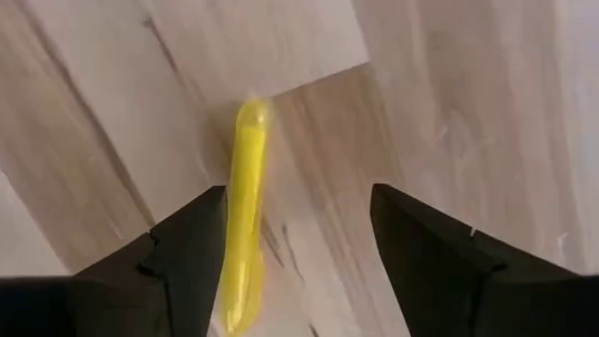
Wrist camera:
Going by the picture from the wrist, should the gripper shift up or shift down to point at the yellow marker at (245, 214)?
=> down
For the yellow marker at (245, 214), what's the left/right correction for the gripper? Report lengths in millimeters. Digits only. Positive means left.
=> 19
How far must I push the gripper forward so the fingertips line up with the yellow marker at (245, 214)? Report lengths in millimeters. Digits only.
=> 14
